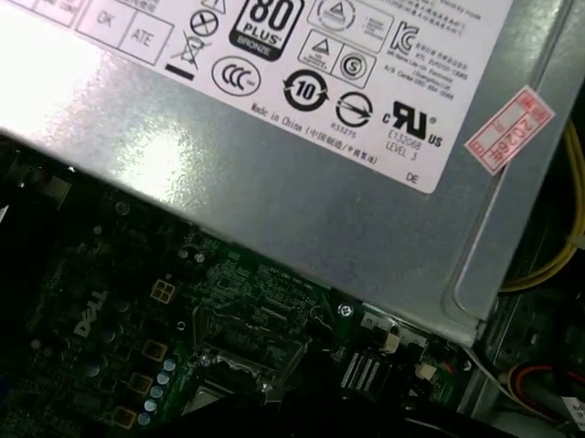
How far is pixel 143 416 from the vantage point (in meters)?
0.179

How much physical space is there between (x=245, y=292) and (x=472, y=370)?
0.431 ft

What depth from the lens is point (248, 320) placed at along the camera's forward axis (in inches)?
7.59

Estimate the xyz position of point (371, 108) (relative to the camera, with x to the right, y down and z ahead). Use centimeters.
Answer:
(1.3, -1.8, 5.7)

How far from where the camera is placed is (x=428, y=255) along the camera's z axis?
0.056 meters

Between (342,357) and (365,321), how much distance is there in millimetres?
23

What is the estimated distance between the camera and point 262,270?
0.640 feet

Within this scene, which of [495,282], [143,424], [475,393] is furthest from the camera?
[475,393]

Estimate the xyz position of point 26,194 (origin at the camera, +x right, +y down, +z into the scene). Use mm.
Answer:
(-119, -13, 161)

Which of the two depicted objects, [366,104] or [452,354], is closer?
[366,104]

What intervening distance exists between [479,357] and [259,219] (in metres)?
0.181

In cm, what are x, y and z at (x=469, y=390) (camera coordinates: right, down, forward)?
(9.8, 9.3, 19.9)

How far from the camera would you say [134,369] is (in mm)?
187

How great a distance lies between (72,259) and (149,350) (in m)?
0.064

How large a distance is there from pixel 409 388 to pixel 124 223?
0.172m

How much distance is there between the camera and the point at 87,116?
0.055 m

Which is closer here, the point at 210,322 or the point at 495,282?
the point at 495,282

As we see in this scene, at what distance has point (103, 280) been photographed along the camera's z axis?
0.626 ft

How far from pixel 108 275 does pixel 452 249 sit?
0.603 feet

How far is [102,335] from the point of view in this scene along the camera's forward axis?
0.188 meters

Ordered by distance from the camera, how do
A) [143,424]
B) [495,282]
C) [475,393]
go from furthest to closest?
1. [475,393]
2. [143,424]
3. [495,282]

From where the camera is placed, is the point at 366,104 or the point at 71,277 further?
the point at 71,277

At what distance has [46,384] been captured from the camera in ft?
0.610
